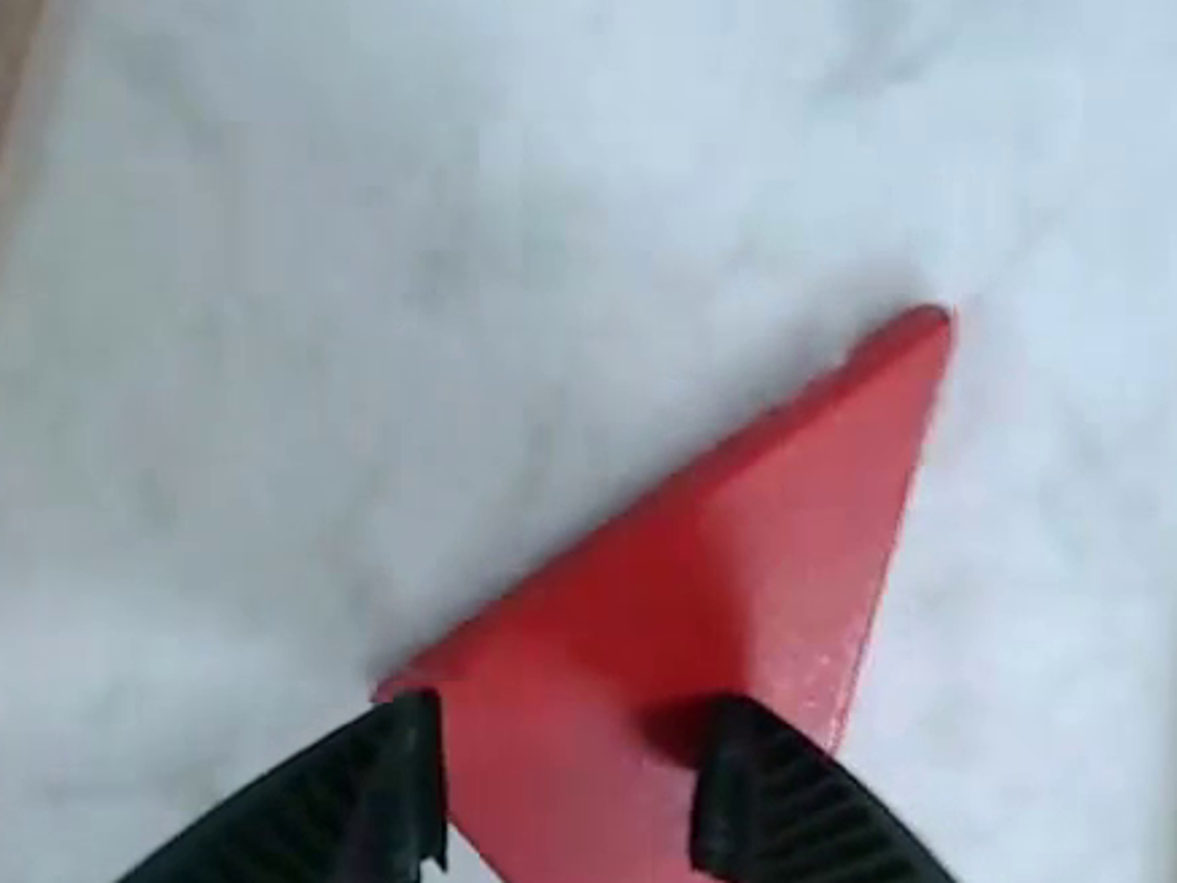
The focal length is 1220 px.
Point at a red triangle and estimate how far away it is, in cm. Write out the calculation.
Pixel: (723, 636)
Edge pixels: (480, 613), (847, 720)
Apparent span = sqrt((847 - 480)^2 + (720 - 613)^2) = 382 px
True span: about 4.3 cm
Distance from the camera = focal length * true span / apparent span = 1220 * 4.3 / 382 = 13.7 cm
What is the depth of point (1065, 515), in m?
0.129
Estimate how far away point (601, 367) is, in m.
0.126
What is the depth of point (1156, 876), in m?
0.145
